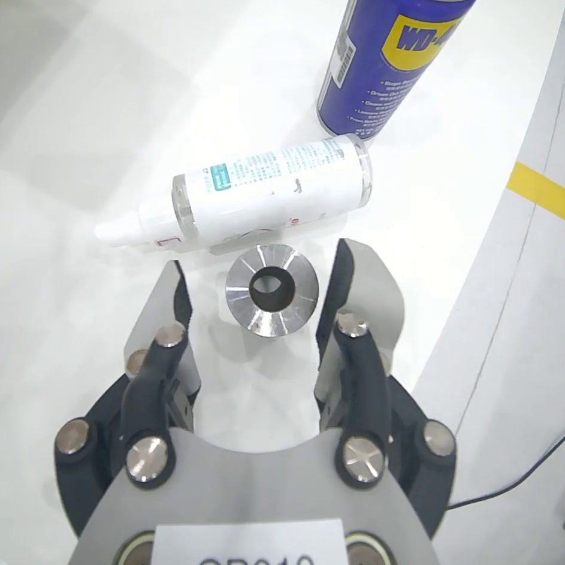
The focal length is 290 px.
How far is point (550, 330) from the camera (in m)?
0.755
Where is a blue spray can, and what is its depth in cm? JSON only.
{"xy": [404, 39], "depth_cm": 10.0}
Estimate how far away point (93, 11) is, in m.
0.186
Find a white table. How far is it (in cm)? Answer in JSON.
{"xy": [43, 142], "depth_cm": 17.2}
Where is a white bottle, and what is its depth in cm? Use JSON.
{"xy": [265, 190], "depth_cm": 12.9}
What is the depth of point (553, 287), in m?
0.773
